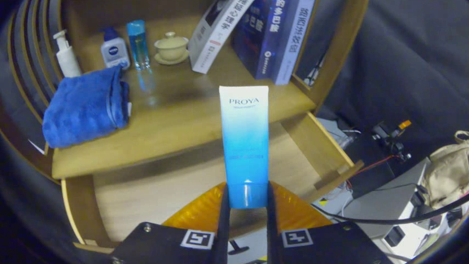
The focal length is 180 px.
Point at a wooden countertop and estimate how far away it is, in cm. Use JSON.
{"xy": [180, 121], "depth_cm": 27.4}
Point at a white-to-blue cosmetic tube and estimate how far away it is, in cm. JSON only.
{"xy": [244, 143], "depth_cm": 13.7}
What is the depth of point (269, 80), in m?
0.387
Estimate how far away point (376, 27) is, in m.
0.687
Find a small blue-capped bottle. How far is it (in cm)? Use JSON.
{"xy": [115, 50], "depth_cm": 29.4}
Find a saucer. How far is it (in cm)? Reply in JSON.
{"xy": [179, 60], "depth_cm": 38.4}
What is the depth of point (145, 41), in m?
0.319
